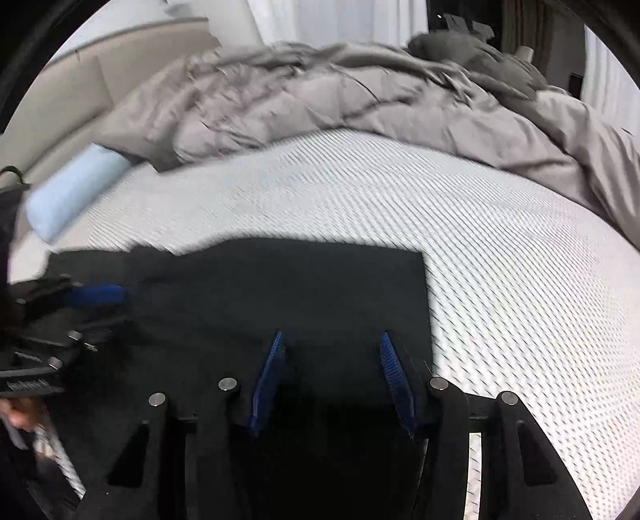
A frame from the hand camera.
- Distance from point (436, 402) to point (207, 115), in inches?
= 25.9
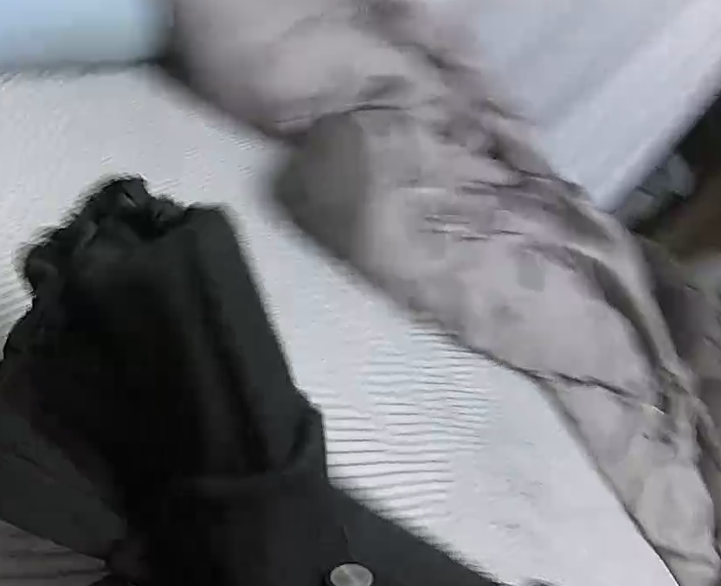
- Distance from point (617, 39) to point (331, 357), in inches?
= 73.5
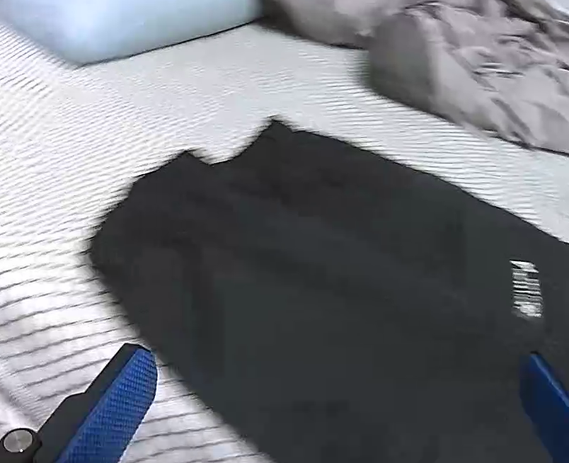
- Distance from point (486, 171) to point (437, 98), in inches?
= 5.7
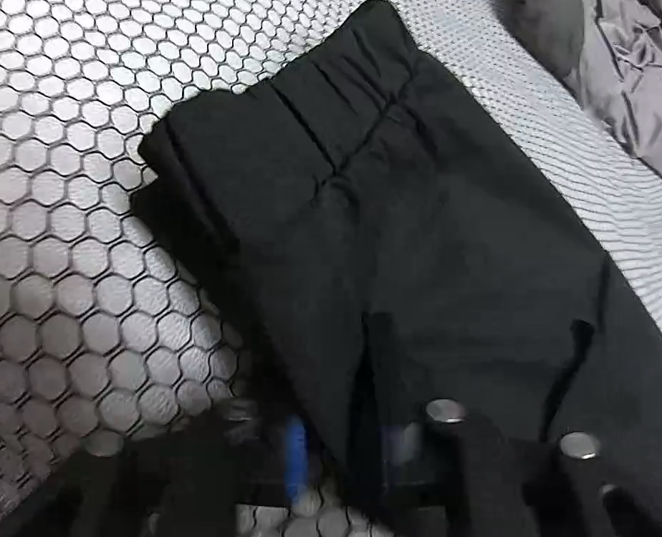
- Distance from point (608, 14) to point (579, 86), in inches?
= 7.1
